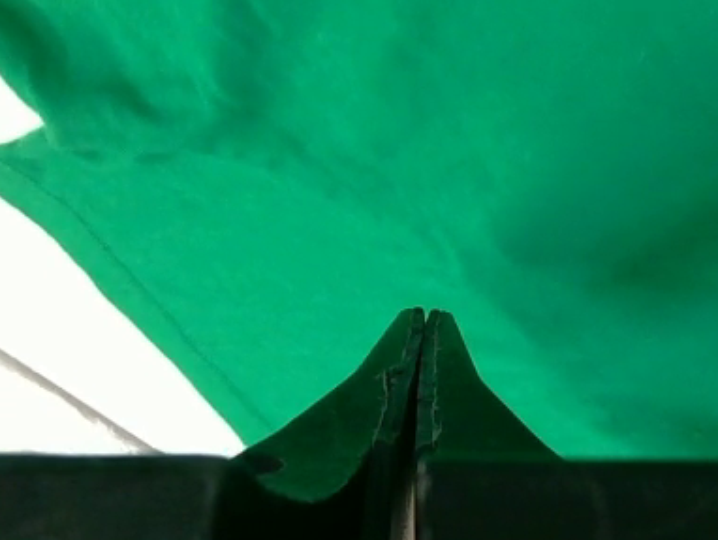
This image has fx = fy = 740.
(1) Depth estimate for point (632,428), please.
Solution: 19.8 centimetres
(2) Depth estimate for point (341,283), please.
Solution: 21.1 centimetres
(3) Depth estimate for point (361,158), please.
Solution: 17.0 centimetres
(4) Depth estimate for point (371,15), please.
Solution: 14.0 centimetres
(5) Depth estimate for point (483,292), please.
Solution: 18.4 centimetres
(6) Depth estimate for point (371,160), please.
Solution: 16.9 centimetres
